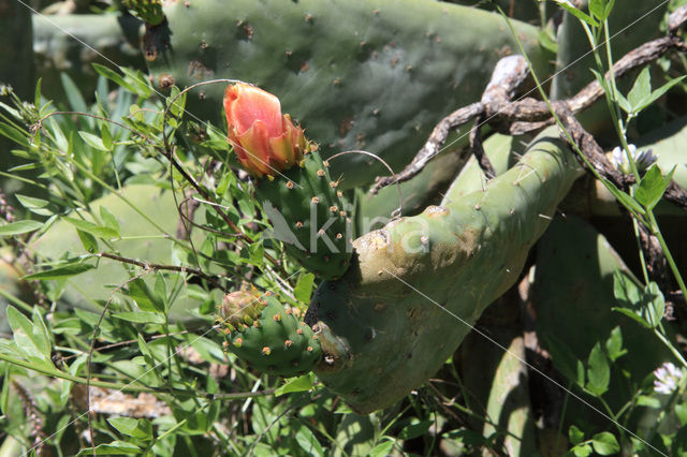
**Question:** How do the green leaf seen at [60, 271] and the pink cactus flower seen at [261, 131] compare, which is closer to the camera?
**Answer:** the pink cactus flower

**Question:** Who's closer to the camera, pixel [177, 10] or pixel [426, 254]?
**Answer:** pixel [426, 254]

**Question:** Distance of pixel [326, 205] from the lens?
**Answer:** 0.739 metres

